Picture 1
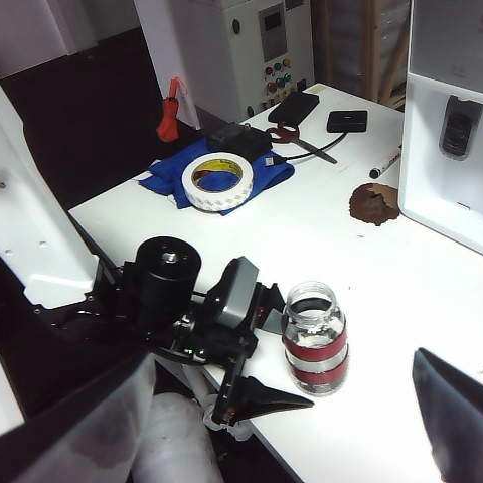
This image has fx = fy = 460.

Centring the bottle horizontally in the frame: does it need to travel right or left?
left
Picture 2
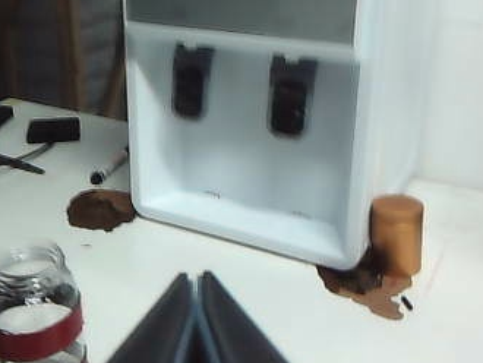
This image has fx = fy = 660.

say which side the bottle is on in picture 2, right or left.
left
